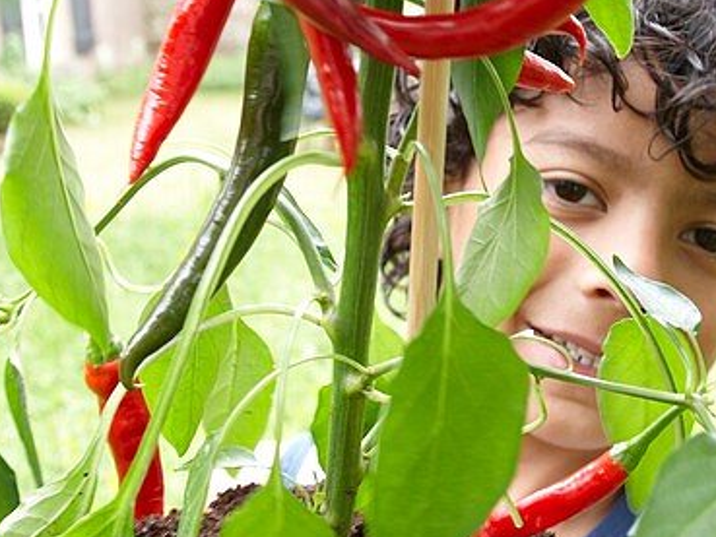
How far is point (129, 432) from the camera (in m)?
0.62
